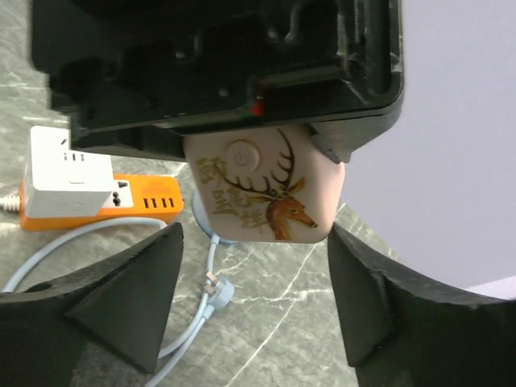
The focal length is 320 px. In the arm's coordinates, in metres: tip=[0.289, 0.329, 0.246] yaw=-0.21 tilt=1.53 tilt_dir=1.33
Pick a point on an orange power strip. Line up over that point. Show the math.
Orange power strip: at (139, 195)
Where the gripper would land: (252, 230)
Error right in the picture: about -0.017 m
Error up in the picture: about 0.133 m
Picture right, in the arm's axes = (cos(yaw), sin(yaw)) = (cos(-0.21), sin(-0.21)) = (0.978, -0.208)
Picture up, in the arm's axes = (-sin(yaw), cos(yaw)) = (0.208, 0.978)
Move = error right * picture right + error up * picture up = -0.017 * (0.978, -0.208) + 0.133 * (0.208, 0.978) = (0.011, 0.134) m
New position = tip + move = (0.289, 0.329) + (0.011, 0.134) = (0.300, 0.463) m
Length of the move = sqrt(0.011^2 + 0.134^2) = 0.134 m
Lined up before moving (within 0.02 m)? 0.134 >= 0.02, so no
